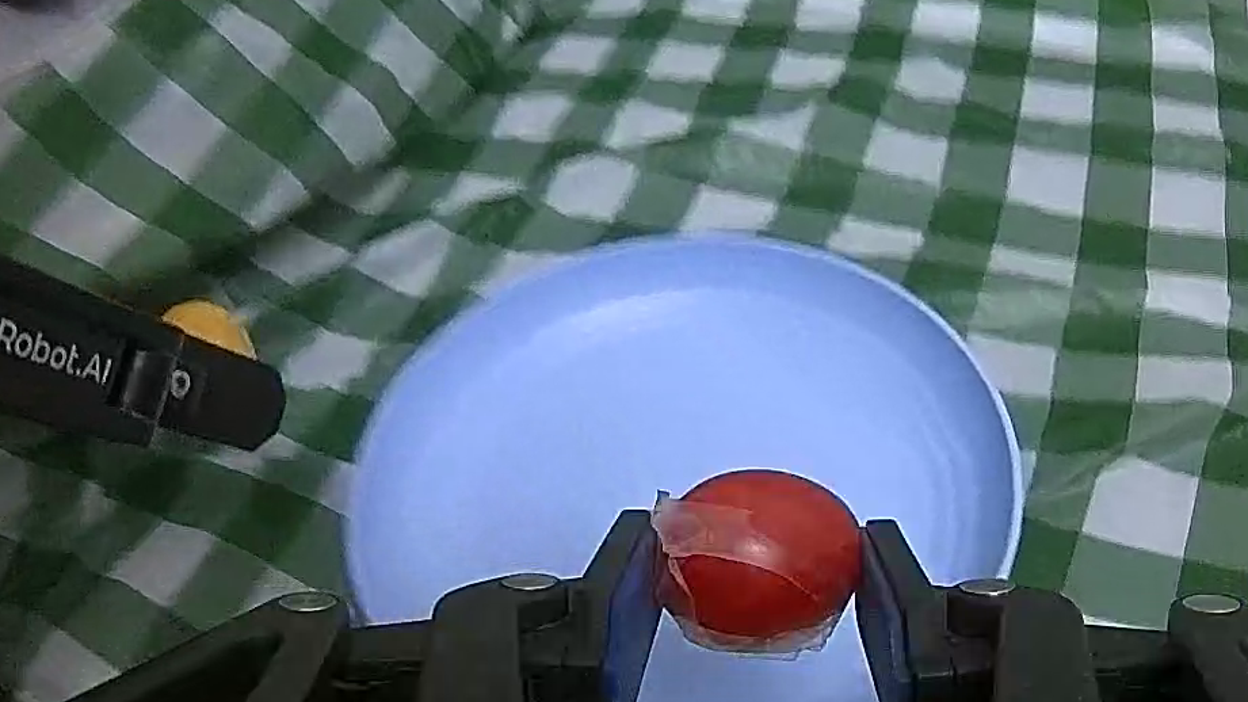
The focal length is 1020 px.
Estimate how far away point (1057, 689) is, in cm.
7.6
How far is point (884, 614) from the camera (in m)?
0.110
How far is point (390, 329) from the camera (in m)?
0.369
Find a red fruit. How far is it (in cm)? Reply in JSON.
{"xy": [758, 575], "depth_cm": 12.7}
